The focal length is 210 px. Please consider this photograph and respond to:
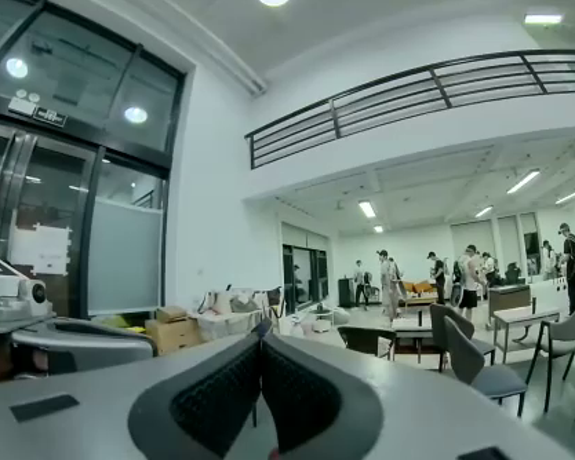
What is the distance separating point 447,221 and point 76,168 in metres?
8.554

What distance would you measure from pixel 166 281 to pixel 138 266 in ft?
1.280

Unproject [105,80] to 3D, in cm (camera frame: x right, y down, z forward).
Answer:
(-233.9, -201.2, 175.5)

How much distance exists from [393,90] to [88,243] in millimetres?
4346

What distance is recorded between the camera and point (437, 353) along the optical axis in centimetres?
204.8

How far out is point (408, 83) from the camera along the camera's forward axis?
97.74 inches

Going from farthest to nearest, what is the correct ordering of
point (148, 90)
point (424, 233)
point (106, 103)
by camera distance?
1. point (424, 233)
2. point (148, 90)
3. point (106, 103)

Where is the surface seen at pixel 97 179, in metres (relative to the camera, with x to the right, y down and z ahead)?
(-2.068, -0.561, 1.695)

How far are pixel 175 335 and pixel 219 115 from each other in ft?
11.037

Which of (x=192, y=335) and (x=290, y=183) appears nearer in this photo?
(x=192, y=335)

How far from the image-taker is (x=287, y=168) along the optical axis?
121.81 inches

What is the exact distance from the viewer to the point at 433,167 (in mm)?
3077

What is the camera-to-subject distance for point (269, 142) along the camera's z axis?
352.9cm

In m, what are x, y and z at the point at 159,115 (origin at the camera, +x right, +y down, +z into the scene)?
(-1.881, -1.748, 2.515)

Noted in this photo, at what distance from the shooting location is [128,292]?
1.943 metres

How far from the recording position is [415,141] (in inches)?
89.32

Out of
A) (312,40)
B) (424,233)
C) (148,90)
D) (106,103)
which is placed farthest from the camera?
(424,233)

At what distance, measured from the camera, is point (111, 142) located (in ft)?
5.896

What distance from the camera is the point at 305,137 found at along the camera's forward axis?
3242 millimetres

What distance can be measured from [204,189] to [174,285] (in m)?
1.381

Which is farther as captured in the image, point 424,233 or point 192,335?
point 424,233

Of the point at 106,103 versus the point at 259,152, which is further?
the point at 259,152

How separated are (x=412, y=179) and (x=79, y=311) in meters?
5.172
